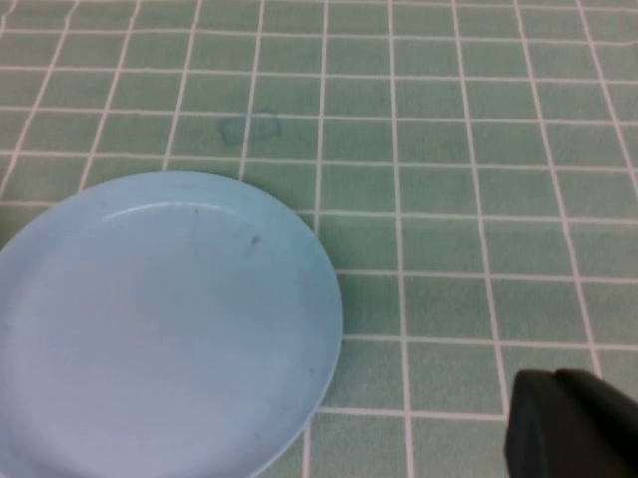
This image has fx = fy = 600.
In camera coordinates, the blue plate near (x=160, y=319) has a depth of 13 inches.
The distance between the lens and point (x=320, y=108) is 16 inches.
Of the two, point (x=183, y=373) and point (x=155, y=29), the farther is point (x=155, y=29).
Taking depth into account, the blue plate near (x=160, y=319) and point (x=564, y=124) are 11 inches apart.
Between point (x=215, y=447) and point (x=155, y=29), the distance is 12 inches.
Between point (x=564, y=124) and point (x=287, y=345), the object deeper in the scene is point (x=564, y=124).
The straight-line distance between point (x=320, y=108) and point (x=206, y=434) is 9 inches.
